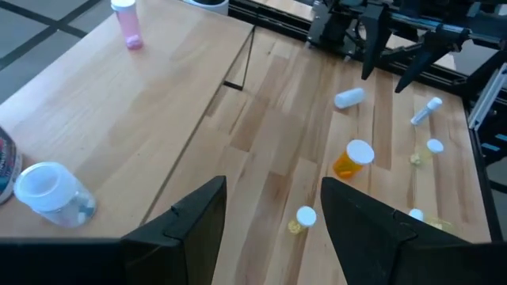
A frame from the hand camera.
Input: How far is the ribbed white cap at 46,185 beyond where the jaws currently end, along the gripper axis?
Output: Something like 0.060 metres.
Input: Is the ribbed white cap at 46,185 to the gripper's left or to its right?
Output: Easy: left.
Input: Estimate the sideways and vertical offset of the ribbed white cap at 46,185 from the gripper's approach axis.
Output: Move 0.157 metres to the left and 0.033 metres down.
